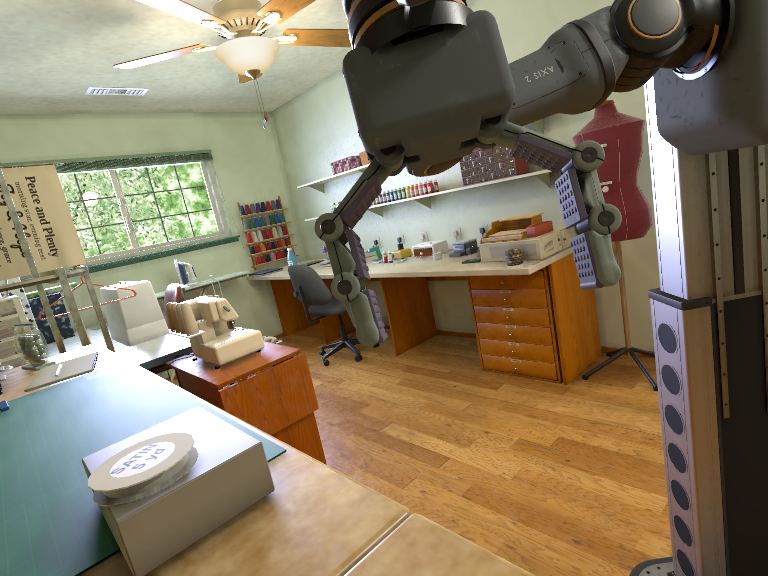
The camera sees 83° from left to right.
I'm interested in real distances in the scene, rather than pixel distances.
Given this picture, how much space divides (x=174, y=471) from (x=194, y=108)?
442.5cm

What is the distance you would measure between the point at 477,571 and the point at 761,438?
31.05 inches

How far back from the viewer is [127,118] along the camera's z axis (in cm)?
386.9

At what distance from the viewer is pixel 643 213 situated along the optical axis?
221.5 centimetres

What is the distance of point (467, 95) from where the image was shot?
0.669 ft

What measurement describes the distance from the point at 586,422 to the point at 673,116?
1813 mm

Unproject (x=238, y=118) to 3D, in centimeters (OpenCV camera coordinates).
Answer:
(-152.2, -177.3, 455.6)

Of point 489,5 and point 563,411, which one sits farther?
point 489,5

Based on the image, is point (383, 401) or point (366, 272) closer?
point (366, 272)

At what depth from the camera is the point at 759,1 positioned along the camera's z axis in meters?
0.51

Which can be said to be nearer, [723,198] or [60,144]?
[723,198]

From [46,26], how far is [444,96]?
2.98 meters

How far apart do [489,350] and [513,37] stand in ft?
6.48

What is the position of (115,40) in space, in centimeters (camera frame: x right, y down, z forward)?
(-156.5, -144.3, 253.9)

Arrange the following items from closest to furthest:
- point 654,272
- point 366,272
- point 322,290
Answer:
1. point 366,272
2. point 654,272
3. point 322,290

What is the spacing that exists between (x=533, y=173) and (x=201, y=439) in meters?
2.54

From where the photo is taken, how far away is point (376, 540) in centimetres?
40.7

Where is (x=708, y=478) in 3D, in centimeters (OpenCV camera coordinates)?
(62.3, 36.6, 83.6)

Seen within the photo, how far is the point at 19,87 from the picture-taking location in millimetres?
2902

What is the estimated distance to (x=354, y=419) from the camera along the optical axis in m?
2.62

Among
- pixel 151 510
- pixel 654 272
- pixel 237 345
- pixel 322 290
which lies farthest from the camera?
pixel 322 290

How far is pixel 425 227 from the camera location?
365.3cm

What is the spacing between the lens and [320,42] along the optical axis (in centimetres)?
245.6
